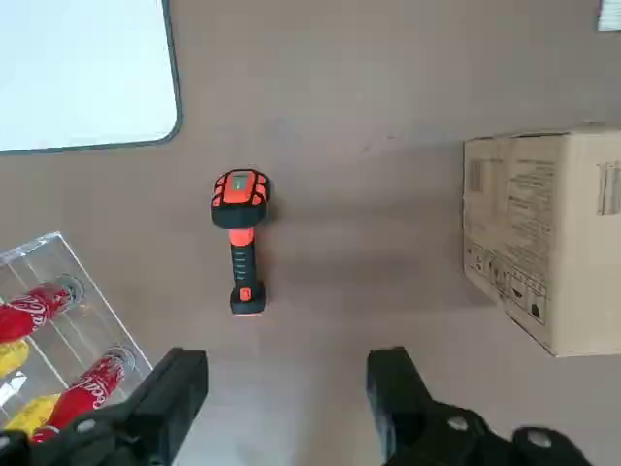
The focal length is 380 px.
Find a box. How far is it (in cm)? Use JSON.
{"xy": [541, 191], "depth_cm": 33.9}
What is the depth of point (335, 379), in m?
0.617
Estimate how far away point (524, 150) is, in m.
0.363
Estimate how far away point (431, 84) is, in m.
0.508
